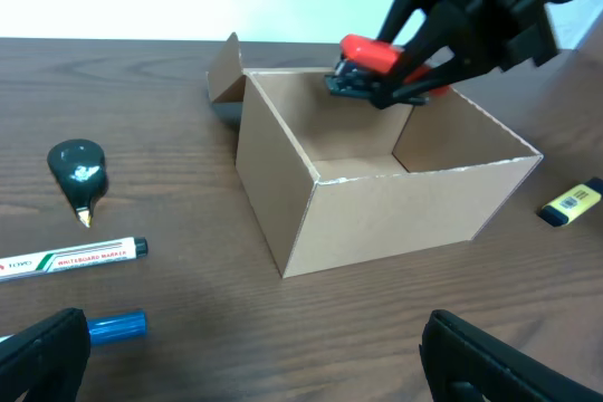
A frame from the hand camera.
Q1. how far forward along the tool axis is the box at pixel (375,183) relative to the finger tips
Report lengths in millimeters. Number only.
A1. 139

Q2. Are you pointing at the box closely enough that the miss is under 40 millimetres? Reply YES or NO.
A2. NO

